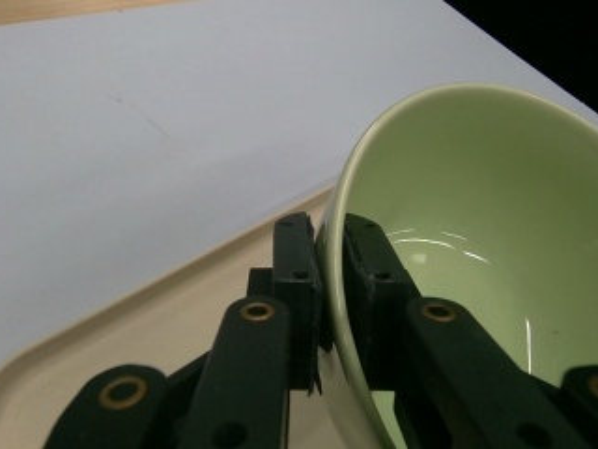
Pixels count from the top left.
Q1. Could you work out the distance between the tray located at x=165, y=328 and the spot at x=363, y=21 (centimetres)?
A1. 38

